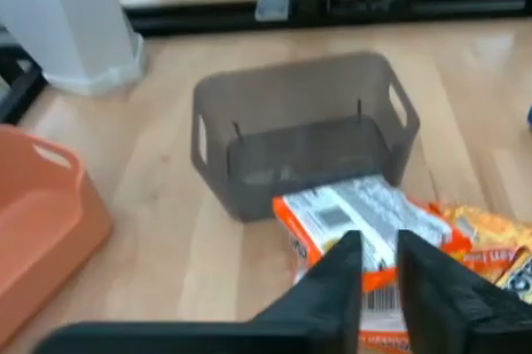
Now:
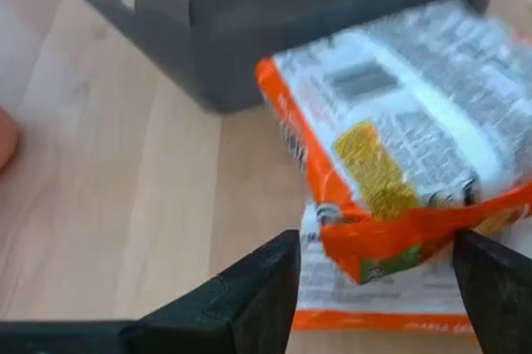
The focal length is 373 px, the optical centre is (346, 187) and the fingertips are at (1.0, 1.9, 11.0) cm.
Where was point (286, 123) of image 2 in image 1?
[293, 233]
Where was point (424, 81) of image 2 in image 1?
[363, 220]
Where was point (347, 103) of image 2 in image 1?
[328, 227]
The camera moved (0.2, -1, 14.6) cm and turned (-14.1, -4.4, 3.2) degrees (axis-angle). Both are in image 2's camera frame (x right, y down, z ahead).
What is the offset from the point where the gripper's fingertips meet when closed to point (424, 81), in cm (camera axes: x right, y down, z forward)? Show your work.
Match in image 1: (363, 220)
Lens distortion: small
Corrected for the turn = (363, 220) rotated by (14.1, 4.4, -3.2) degrees = (392, 126)
Parallax in y = 126 − 81 = 45 px
Pixels from centre = 126 − 187 = -61 px
Depth = (focal length × move down − pixels from centre × move ahead) ÷ parallax = (373 × (-1) − (-61) × 14.6) ÷ 45 = (-373 − (-890.6)) ÷ 45 = 517.6 ÷ 45 = 11.5 cm
Right of the camera = (x − centre x) × depth ÷ focal length = (424 − 346) × 11.5 ÷ 373 = 2.4 cm
Down from the camera = (y − centre y) × depth ÷ focal length = (81 − 187) × 11.5 ÷ 373 = -3.3 cm
Offset = (right, down, depth) − fingertips = (2.4, -3.3, 11.5) − (1.0, 1.9, 11.0) = (1.4, -5.2, 0.5) cm
Would the fingertips close on that exact spot? no
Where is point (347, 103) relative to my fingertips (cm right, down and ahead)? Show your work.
Match in image 1: (328, 227)
Lens distortion: small
Corrected for the turn = (328, 227) rotated by (14.1, 4.4, -3.2) degrees = (356, 135)
Parallax in y = 135 − 103 = 32 px
Pixels from centre = 135 − 187 = -52 px
Depth = (focal length × move down − pixels from centre × move ahead) ÷ parallax = (373 × (-1) − (-52) × 14.6) ÷ 32 = (-373 − (-759.2)) ÷ 32 = 386.2 ÷ 32 = 12.1 cm
Right of the camera = (x − centre x) × depth ÷ focal length = (347 − 346) × 12.1 ÷ 373 = 0.0 cm
Down from the camera = (y − centre y) × depth ÷ focal length = (103 − 187) × 12.1 ÷ 373 = -2.7 cm
Offset = (right, down, depth) − fingertips = (0.0, -2.7, 12.1) − (1.0, 1.9, 11.0) = (-1.0, -4.6, 1.1) cm
Would the fingertips close on that exact spot? no
